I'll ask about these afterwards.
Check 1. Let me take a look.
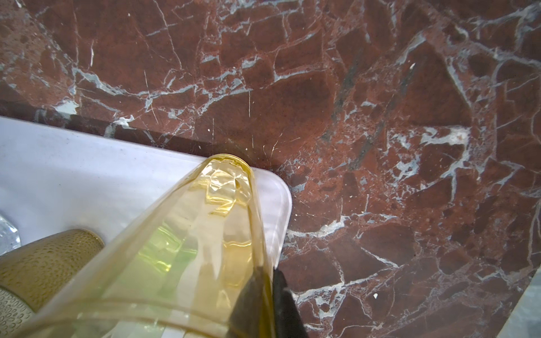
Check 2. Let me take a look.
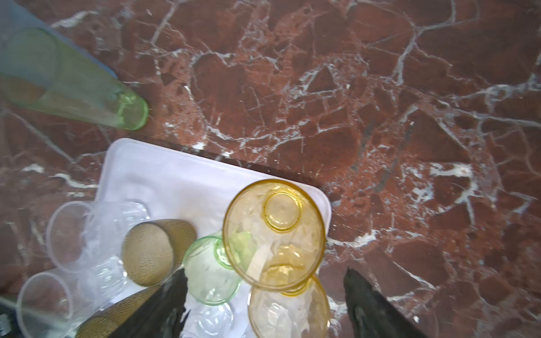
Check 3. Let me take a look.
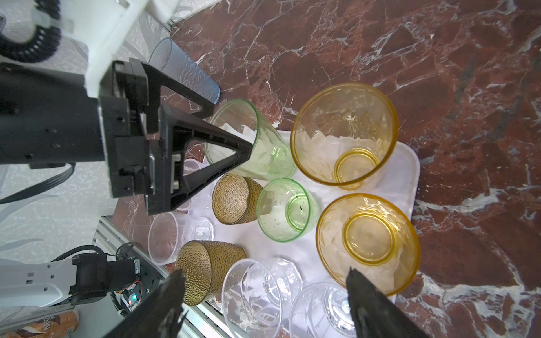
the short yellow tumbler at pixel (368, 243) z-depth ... 24.3 cm
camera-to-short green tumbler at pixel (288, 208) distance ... 30.9 cm
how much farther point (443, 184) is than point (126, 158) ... 10.6 cm
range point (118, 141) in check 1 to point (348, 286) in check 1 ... 29.9 cm
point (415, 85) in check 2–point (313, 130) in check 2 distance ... 15.7 cm
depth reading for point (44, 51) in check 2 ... 20.3 cm
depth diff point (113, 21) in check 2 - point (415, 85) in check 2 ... 8.6 cm
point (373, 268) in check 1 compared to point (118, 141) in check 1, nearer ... point (118, 141) in check 1
